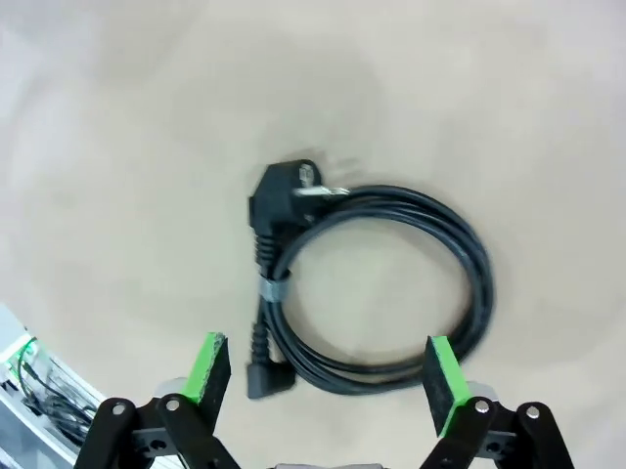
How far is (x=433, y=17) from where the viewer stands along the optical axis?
172 mm

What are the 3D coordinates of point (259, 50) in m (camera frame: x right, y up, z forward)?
(-0.032, 0.114, 0.188)

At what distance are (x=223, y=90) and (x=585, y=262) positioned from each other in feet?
0.902

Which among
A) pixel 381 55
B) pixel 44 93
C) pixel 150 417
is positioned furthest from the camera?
pixel 44 93

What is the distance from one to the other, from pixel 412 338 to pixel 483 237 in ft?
0.277

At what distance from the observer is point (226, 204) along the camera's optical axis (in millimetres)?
219

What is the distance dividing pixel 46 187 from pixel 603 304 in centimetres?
46.2

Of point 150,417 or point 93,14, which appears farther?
point 93,14

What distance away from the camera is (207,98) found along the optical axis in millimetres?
200

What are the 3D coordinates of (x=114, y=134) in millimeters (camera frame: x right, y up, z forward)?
(-138, 75, 212)

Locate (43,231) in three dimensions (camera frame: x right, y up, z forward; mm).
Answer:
(-233, 9, 243)

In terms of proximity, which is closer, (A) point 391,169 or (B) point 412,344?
(A) point 391,169

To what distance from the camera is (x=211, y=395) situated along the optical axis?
0.106 metres

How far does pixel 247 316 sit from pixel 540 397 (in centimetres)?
25.6

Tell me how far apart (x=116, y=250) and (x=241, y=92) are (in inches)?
5.83

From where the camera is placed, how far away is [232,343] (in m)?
0.250

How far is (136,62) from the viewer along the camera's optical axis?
196 millimetres

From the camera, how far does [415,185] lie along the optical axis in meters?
0.204

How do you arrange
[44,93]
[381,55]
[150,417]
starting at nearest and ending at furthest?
[150,417], [381,55], [44,93]

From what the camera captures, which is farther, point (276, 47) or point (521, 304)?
point (521, 304)

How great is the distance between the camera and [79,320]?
26.6 cm

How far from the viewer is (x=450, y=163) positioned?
7.78 inches

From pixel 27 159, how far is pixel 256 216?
0.220 m
